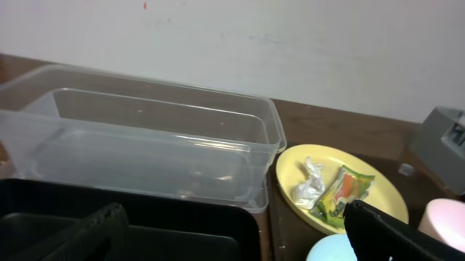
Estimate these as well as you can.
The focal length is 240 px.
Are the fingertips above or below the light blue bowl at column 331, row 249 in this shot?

Above.

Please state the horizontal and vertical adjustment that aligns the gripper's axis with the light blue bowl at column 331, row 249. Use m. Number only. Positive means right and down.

(0.096, 0.133)

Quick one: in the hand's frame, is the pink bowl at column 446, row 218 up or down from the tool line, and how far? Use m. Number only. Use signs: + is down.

0.170

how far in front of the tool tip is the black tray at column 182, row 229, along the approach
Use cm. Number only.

11.4

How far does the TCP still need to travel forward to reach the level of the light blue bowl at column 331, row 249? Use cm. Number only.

8.4

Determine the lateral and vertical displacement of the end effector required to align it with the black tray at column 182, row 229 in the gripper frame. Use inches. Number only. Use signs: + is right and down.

(-2.2, 5.5)

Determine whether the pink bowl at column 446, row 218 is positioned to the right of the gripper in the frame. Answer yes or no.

Yes.

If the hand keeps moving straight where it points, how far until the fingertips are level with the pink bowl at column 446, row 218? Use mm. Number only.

158

